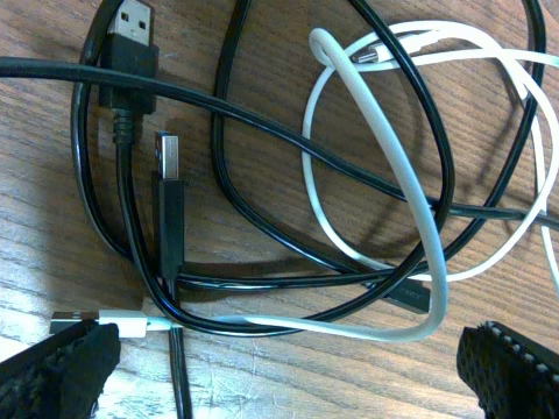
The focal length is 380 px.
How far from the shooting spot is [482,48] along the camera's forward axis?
0.492ft

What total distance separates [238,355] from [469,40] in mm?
145

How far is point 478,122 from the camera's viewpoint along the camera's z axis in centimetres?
15.6

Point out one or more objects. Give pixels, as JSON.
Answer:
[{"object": "black cables", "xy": [171, 221]}]

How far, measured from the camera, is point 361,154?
5.65 inches

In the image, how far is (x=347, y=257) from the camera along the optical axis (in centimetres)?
14.6

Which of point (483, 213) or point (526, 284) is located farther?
point (526, 284)

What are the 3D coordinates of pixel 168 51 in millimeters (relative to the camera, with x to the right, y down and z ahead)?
(-36, -51, 123)

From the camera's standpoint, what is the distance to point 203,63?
0.126m

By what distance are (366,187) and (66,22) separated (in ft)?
0.370

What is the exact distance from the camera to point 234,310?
5.38 inches

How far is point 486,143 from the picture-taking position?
6.21 inches

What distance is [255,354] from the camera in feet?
0.460

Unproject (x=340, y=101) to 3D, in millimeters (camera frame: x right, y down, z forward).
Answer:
(23, -40, 139)

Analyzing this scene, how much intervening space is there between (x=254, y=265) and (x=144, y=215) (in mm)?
41

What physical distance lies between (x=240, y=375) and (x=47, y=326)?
0.218ft

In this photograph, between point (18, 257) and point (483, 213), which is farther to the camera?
point (483, 213)

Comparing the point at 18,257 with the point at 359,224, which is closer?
the point at 18,257
